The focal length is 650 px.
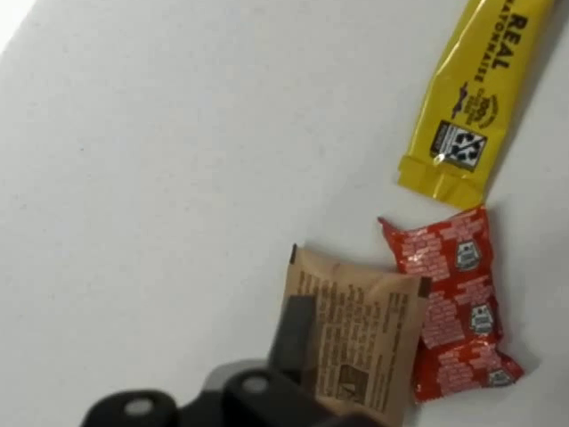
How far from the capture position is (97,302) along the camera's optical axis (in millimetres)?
248

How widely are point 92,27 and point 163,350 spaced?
0.114 meters

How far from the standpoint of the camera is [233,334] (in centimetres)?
23.9

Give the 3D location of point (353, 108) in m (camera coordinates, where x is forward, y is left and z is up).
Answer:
(0.211, -0.022, 0.034)

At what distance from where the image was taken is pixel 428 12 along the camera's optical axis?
20.0 centimetres

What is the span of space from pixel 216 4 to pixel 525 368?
0.159m

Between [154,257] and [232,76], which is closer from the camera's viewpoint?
[232,76]

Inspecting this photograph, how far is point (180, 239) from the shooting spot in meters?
0.235

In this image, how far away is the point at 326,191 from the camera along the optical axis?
8.64 inches

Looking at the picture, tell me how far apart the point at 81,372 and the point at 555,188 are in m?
0.184

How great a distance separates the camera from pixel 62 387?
0.850 ft

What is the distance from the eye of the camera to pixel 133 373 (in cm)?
25.1

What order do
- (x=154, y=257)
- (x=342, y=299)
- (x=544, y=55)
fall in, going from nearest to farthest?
(x=544, y=55)
(x=342, y=299)
(x=154, y=257)

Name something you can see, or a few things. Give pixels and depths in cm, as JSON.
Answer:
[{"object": "tan packet", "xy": [369, 328], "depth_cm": 21.4}, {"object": "red sachet", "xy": [460, 314], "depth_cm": 21.0}, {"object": "yellow mayonnaise packet", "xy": [498, 59], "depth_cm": 18.9}]

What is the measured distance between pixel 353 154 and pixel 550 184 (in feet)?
0.213

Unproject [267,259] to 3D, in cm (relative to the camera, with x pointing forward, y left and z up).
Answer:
(23.0, 0.5, -1.6)

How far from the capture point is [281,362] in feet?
0.411

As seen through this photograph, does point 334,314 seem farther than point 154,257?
No
